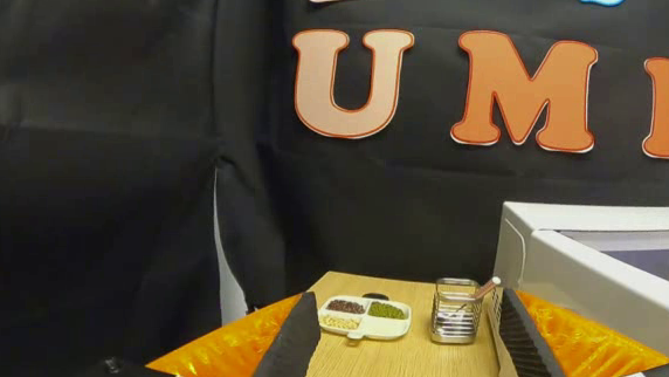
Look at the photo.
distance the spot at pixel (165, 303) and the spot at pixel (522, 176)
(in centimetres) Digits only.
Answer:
97.2
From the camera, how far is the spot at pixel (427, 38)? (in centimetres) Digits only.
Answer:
85.0
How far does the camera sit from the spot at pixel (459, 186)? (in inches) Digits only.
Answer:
34.5
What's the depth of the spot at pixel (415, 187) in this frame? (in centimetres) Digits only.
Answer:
90.6
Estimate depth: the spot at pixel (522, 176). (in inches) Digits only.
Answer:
32.8
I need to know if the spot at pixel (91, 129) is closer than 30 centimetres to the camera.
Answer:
No.
